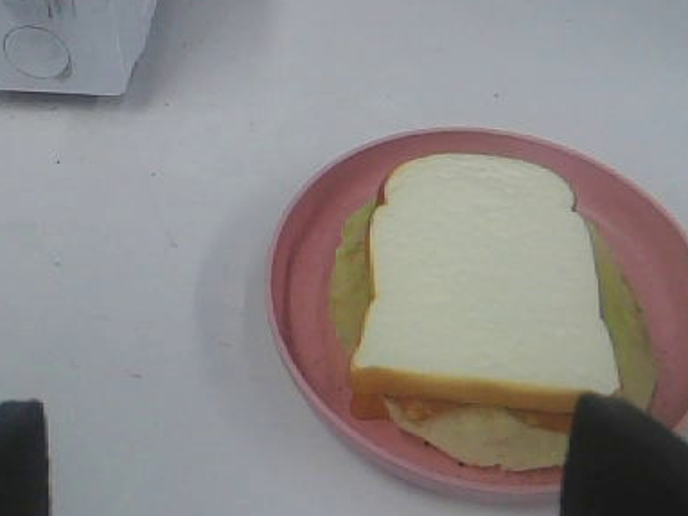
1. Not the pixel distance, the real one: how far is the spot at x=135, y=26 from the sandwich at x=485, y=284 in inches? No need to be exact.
roughly 11 inches
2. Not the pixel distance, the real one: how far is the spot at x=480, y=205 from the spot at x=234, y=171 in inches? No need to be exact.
roughly 6 inches
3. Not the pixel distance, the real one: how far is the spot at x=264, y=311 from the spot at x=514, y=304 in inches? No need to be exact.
roughly 5 inches
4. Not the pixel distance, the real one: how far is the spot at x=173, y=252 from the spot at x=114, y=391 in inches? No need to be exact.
roughly 3 inches
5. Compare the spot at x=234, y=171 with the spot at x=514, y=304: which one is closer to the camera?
Going with the spot at x=514, y=304.
